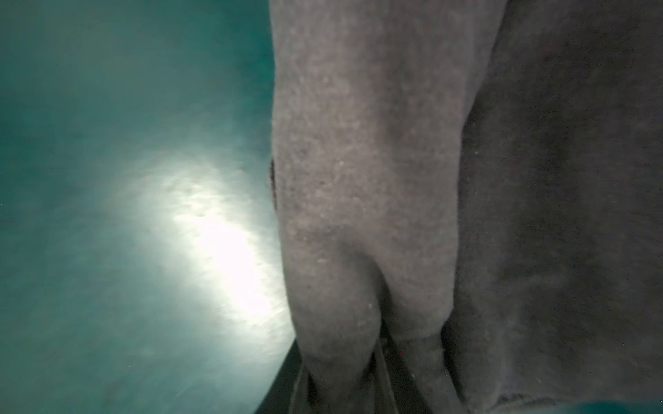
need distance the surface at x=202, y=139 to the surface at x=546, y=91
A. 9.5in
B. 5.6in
B
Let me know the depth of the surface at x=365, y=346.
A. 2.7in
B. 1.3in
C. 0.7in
A
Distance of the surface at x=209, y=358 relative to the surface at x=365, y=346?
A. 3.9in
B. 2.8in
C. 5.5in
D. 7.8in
A
